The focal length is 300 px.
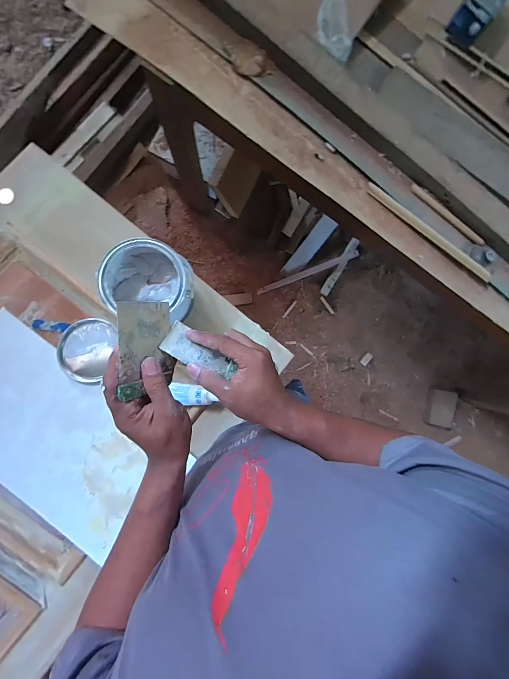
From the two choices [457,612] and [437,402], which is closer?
[457,612]

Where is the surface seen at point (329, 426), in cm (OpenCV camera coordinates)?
(10.0, 11.5, 39.6)

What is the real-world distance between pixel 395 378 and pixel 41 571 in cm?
158.0

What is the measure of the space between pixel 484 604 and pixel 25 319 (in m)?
0.828

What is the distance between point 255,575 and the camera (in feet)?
0.808

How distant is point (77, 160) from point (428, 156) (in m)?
1.446

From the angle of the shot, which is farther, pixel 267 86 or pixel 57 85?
pixel 57 85

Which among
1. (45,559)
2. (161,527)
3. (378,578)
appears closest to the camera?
(378,578)

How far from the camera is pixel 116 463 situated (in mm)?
658

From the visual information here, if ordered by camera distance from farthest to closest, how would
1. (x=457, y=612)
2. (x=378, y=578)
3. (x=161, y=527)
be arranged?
1. (x=161, y=527)
2. (x=378, y=578)
3. (x=457, y=612)

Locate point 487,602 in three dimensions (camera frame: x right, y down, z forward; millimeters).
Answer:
(142, 161, 183)

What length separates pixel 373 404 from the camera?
1578 millimetres

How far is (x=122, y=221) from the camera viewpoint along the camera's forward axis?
0.665 meters

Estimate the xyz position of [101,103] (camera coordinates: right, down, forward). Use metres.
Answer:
(-0.693, -1.064, 1.353)

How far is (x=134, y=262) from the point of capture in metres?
0.588

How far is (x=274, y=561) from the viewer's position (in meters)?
0.250

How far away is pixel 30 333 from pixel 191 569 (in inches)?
24.19

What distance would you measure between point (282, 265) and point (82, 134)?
109.7cm

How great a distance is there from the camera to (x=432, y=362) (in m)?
1.621

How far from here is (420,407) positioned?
159.9 centimetres

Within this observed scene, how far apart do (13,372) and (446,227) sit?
1049 millimetres

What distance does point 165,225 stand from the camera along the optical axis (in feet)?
4.904

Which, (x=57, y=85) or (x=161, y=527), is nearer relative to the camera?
(x=161, y=527)
